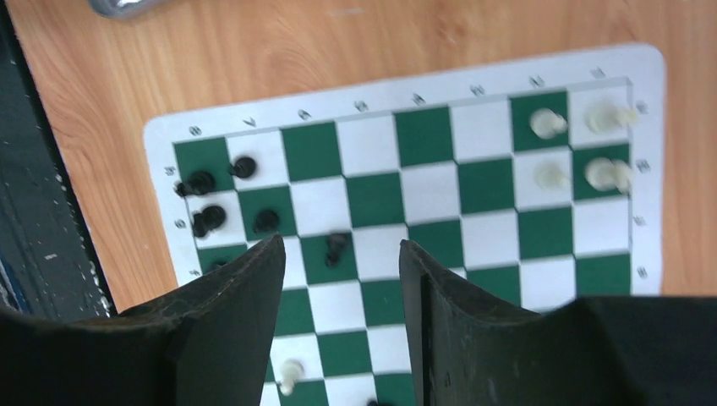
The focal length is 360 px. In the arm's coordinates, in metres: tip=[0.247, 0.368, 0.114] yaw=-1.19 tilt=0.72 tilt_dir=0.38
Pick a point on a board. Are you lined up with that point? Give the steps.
Board: pixel (402, 158)
Where the gripper would land if lowered vertically: (348, 204)
Error right in the picture ≈ 0.036 m
Error up in the picture ≈ 0.031 m
Picture right, in the arm's axes = (cos(yaw), sin(yaw)) = (cos(-1.19), sin(-1.19)) = (0.372, -0.928)
Picture up, in the arm's axes = (-sin(yaw), cos(yaw)) = (0.928, 0.372)
Move = error right · picture right + error up · picture up = 0.036 · (0.372, -0.928) + 0.031 · (0.928, 0.372) = (0.042, -0.022) m
New position = tip + move = (0.247, 0.368) + (0.042, -0.022) = (0.289, 0.346) m
Length of the move = √(0.042² + (-0.022)²) = 0.047 m
Lined up (within 0.02 m)? 0.047 ≥ 0.02, so no
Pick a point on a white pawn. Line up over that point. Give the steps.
White pawn: pixel (549, 124)
Where the gripper would land if lowered vertically: (348, 204)
Error right in the picture ≈ 0.126 m
Error up in the picture ≈ 0.051 m
Picture right, in the arm's axes = (cos(yaw), sin(yaw)) = (cos(-1.19), sin(-1.19)) = (0.372, -0.928)
Picture up, in the arm's axes = (-sin(yaw), cos(yaw)) = (0.928, 0.372)
Move = error right · picture right + error up · picture up = 0.126 · (0.372, -0.928) + 0.051 · (0.928, 0.372) = (0.094, -0.098) m
New position = tip + move = (0.247, 0.368) + (0.094, -0.098) = (0.341, 0.270) m
Length of the move = √(0.094² + (-0.098)²) = 0.136 m
Already lined up (within 0.02 m)? 0.136 ≥ 0.02, so no
